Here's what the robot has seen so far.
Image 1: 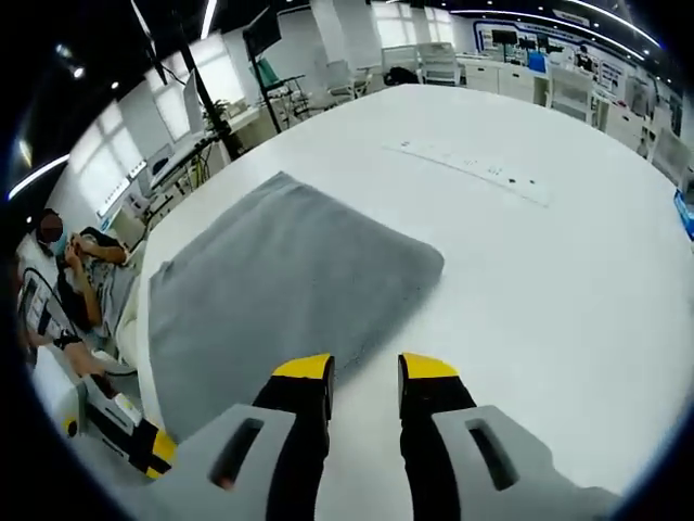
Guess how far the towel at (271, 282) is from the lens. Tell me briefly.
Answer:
Approximately 237 millimeters.
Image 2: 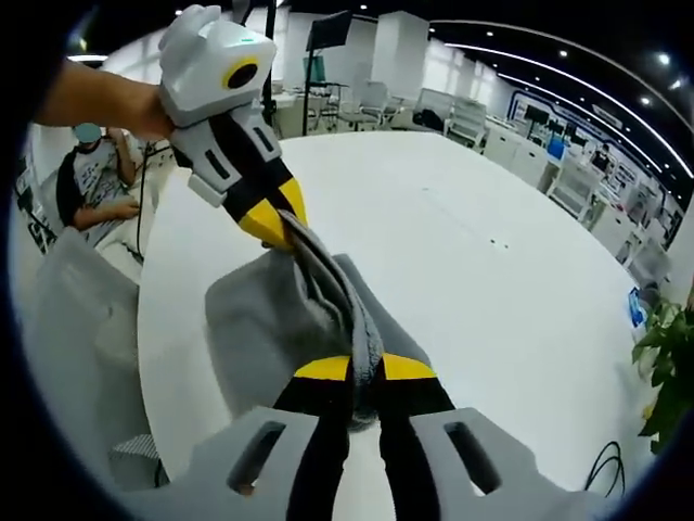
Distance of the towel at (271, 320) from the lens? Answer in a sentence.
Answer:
I'd say 221 millimeters.
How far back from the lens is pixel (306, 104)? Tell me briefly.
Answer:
1616 millimeters from the camera.
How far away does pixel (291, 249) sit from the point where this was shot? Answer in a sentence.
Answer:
It's roughly 179 millimeters from the lens.
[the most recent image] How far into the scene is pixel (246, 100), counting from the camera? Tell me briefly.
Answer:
Looks like 141 millimeters.
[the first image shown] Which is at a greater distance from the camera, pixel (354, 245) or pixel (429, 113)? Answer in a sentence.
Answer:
I think pixel (429, 113).
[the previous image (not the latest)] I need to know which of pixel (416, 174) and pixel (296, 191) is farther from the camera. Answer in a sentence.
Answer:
It's pixel (296, 191).
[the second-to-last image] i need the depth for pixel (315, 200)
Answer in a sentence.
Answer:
I'd say 320 millimeters.
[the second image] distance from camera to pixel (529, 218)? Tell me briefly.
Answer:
Approximately 484 millimeters.
